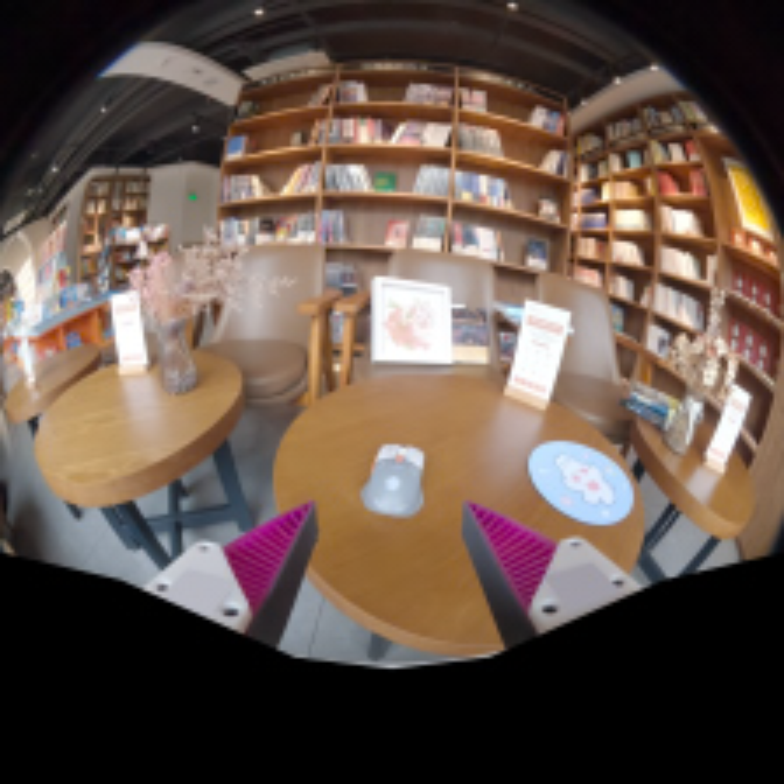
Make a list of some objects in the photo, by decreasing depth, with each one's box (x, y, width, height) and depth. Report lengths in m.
- book: [385, 220, 25, 28], 1.989 m
- book: [525, 238, 25, 32], 1.852 m
- book: [371, 172, 25, 20], 1.782 m
- brown leather chair: [203, 245, 137, 161], 1.176 m
- brown leather chair: [336, 248, 168, 137], 1.154 m
- book: [452, 304, 38, 60], 1.089 m
- brown leather chair: [536, 273, 94, 171], 1.065 m
- white framed picture: [371, 276, 81, 88], 1.029 m
- white sign card: [504, 301, 66, 109], 0.567 m
- glass vase: [158, 318, 38, 78], 0.497 m
- round blue mouse pad: [528, 441, 106, 84], 0.386 m
- gray computer mouse: [360, 458, 64, 60], 0.327 m

